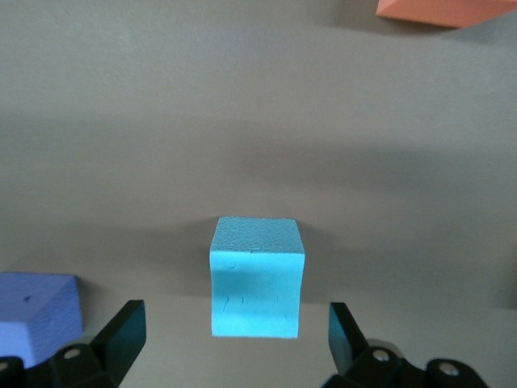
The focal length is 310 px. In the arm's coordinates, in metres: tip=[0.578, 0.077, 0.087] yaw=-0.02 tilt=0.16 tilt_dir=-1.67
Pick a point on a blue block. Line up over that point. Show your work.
Blue block: pixel (257, 254)
Going straight down, the gripper lands at: (243, 278)
Offset right in the image ≈ 0.009 m
Offset up in the image ≈ 0.017 m
Image right, in the arm's axes = (cos(yaw), sin(yaw)) = (cos(-0.02), sin(-0.02)) = (1.000, -0.020)
Image up, in the arm's axes = (-sin(yaw), cos(yaw)) = (0.020, 1.000)
Move = offset right · image right + offset up · image up = 0.009 · (1.000, -0.020) + 0.017 · (0.020, 1.000) = (0.009, 0.017) m
New position = tip + move = (0.578, 0.077) + (0.009, 0.017) = (0.587, 0.094) m
Length of the move = √(0.009² + 0.017²) = 0.019 m
Lined up before the move (within 0.02 m)? 0.019 < 0.02, so yes
